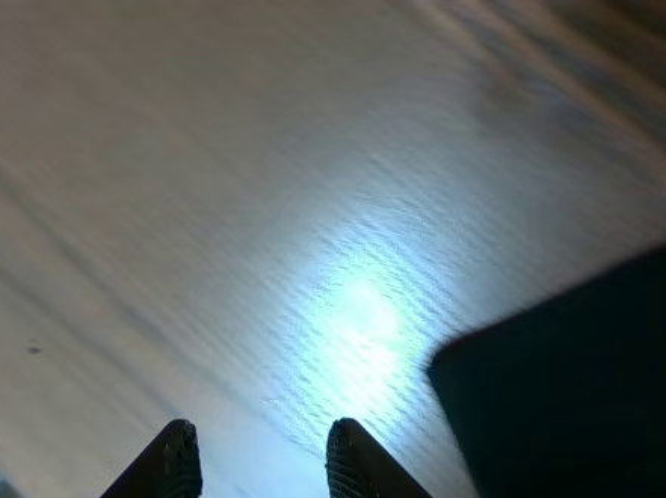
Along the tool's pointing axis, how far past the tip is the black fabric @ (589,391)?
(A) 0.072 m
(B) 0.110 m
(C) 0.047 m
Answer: A
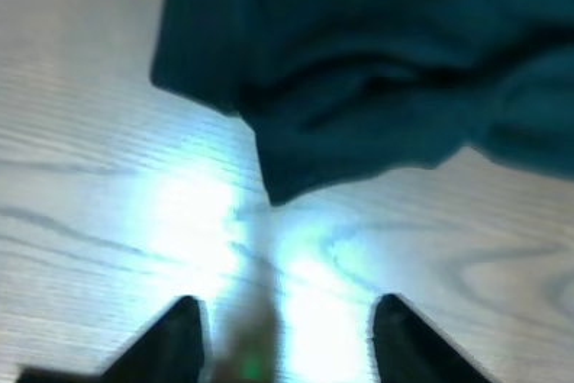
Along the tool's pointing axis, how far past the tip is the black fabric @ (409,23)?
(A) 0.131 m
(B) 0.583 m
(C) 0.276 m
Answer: C
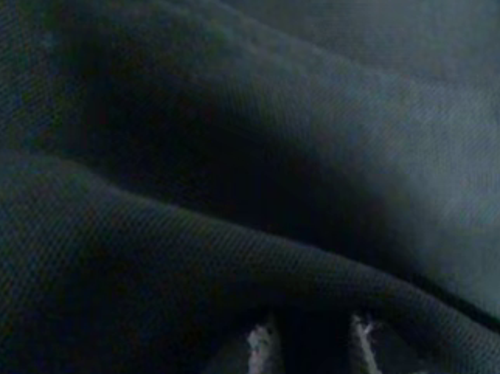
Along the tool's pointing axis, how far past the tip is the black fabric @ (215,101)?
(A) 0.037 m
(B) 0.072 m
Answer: A
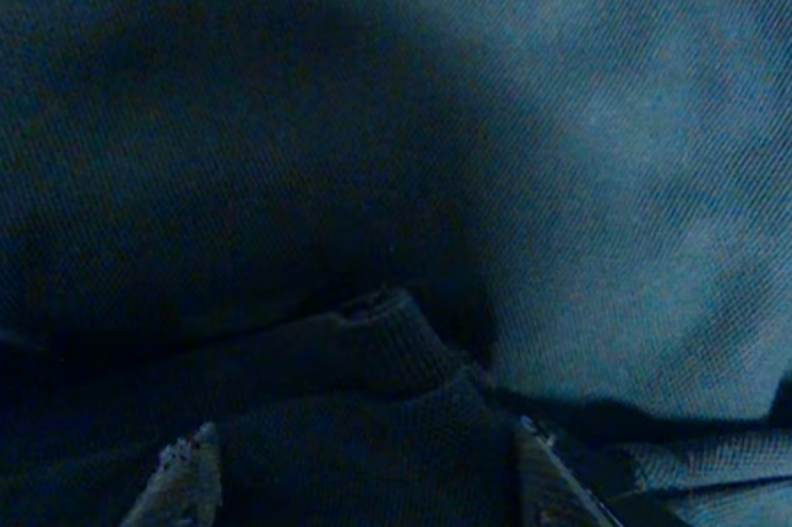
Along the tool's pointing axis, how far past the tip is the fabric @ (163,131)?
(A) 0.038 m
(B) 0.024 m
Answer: B
